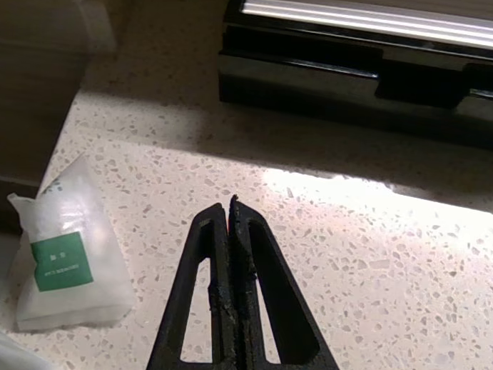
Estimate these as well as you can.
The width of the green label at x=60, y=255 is 2.7 cm.
